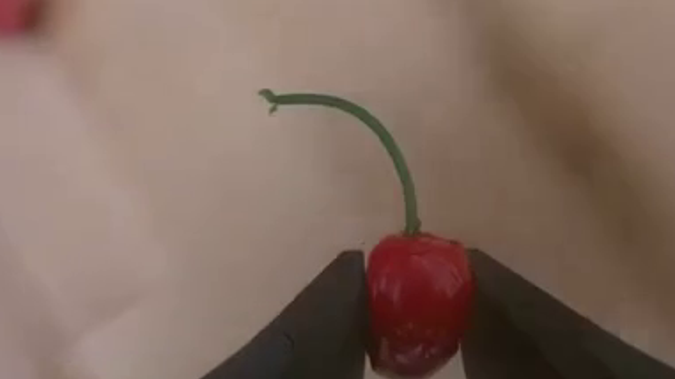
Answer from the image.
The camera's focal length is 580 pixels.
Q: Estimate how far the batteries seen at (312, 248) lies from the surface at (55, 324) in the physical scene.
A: Not found
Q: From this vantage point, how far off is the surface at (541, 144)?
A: Around 10.8 centimeters
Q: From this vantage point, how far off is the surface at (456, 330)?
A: Around 9.2 centimeters
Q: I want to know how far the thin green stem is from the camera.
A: Around 11.8 centimeters
